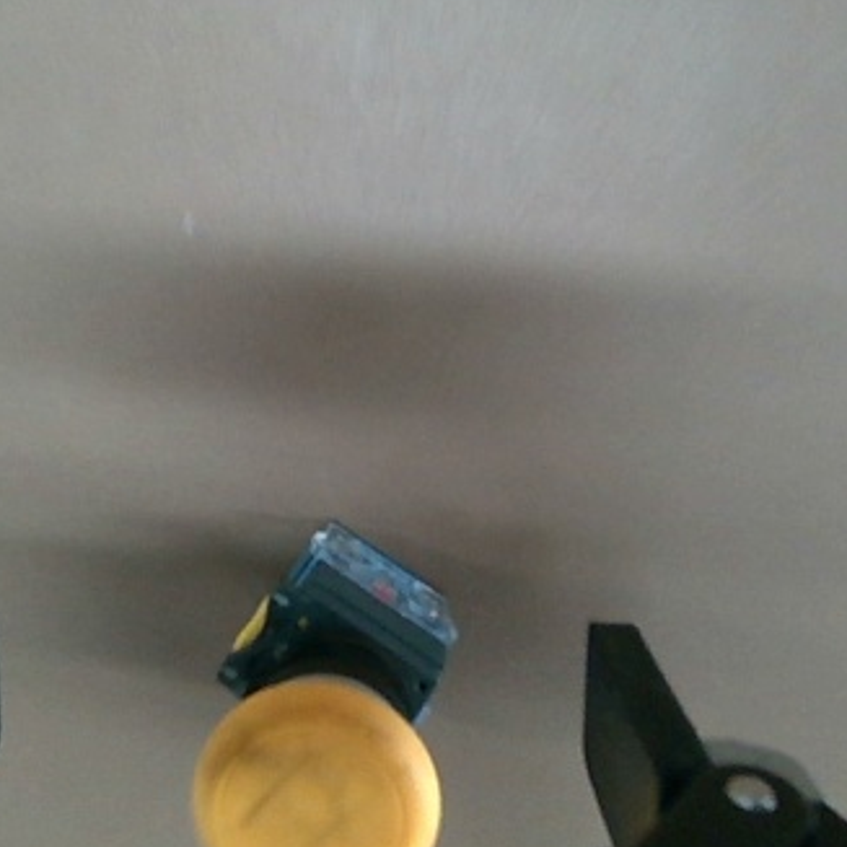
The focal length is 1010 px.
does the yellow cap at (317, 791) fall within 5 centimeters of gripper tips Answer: Yes.
